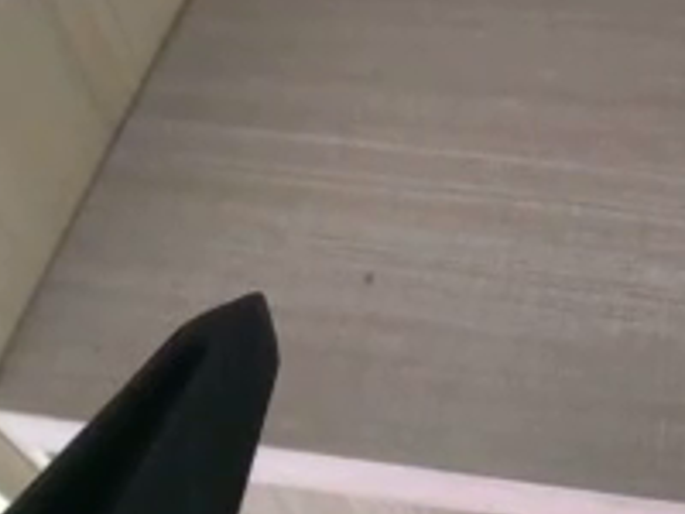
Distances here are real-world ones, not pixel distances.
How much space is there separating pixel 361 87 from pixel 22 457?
19.1 cm

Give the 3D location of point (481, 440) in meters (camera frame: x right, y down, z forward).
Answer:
(0.044, 0.060, 0.355)

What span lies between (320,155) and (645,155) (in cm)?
12.5

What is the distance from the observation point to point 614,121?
1.389ft

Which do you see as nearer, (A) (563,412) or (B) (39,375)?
(A) (563,412)

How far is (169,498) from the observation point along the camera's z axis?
0.102 meters

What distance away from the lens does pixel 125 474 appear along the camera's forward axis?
0.099m

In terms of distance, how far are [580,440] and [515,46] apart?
0.600 ft

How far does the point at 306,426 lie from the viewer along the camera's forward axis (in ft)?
1.227

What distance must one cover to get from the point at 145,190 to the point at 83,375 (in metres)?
0.081

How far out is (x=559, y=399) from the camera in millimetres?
357

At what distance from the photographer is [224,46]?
0.491 m

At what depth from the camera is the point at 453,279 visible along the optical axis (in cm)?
39.5

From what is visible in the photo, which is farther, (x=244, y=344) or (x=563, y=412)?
(x=563, y=412)

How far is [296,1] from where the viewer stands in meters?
0.499

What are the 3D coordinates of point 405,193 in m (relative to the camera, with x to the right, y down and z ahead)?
(0.025, -0.023, 0.423)

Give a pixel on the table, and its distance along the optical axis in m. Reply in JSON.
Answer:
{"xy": [597, 183], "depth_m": 0.407}
